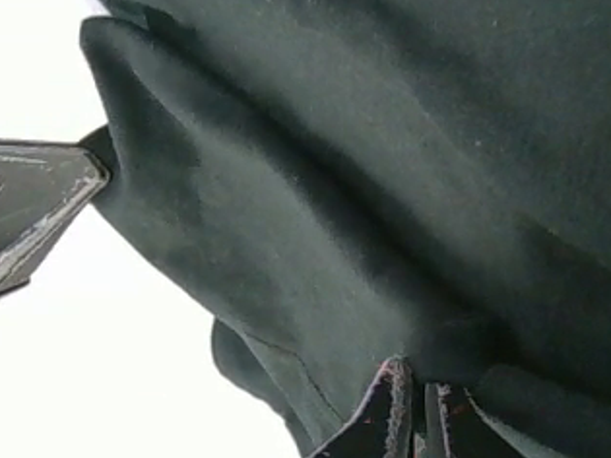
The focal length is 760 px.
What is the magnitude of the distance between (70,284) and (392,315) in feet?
1.638

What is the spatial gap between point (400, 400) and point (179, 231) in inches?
7.54

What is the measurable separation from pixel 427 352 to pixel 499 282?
0.075 feet

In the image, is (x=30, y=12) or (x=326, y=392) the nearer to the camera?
(x=326, y=392)

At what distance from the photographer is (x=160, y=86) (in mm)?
254

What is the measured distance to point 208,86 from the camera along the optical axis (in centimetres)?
24.1

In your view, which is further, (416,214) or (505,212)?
(416,214)

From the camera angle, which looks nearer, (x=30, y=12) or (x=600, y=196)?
(x=600, y=196)

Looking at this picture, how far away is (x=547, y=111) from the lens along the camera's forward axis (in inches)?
4.38

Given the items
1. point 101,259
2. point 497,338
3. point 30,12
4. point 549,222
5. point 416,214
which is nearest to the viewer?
point 549,222

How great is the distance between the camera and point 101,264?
2.066ft

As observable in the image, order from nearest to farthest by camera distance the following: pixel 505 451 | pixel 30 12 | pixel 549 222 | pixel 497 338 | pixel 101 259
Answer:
pixel 505 451 < pixel 549 222 < pixel 497 338 < pixel 30 12 < pixel 101 259

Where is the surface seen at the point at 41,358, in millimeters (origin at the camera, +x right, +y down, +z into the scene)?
(-208, 104, 642)

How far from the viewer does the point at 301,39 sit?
0.178 metres

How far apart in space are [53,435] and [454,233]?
1.971 feet

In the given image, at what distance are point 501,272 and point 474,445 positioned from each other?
5.0 centimetres

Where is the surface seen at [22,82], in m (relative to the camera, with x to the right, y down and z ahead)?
(-0.186, -0.097, 0.549)

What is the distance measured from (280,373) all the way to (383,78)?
0.519 ft

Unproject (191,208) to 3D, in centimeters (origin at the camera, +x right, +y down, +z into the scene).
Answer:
(-4.0, -0.7, 28.6)

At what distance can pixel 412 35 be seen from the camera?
14.0 cm

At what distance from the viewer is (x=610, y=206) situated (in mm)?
106

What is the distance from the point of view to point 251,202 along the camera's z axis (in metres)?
0.243

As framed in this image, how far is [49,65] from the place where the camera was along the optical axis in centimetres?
55.1
